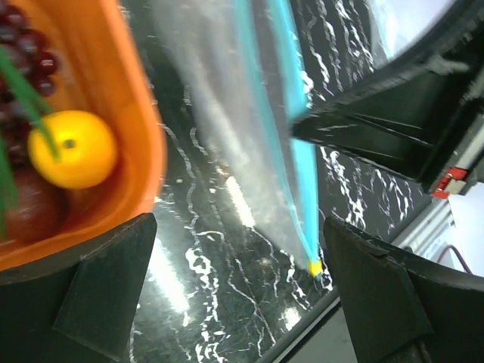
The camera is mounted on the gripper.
Distance, please: fingertips to the food at x=85, y=139. Give it in cm. Tell me briefly.
The gap is 15.0 centimeters.

What is the forward (approach-axis) distance from the jaw tips to the orange basket at x=100, y=79 (cm)? Tell me briefly.
That'd be 15.1 centimeters.

What's the lateral misalignment of the orange basket at x=100, y=79 relative to the jaws (cm)? Tell me briefly.
Should be 12.4 centimeters to the left.

